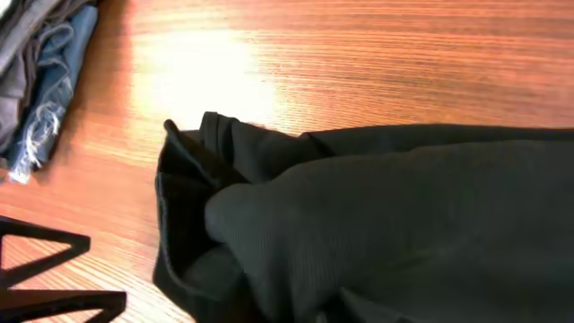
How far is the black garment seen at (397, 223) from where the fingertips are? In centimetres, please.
9.9 centimetres
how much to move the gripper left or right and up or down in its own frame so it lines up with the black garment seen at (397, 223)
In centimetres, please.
right by 6.5 centimetres, down by 3.2 centimetres
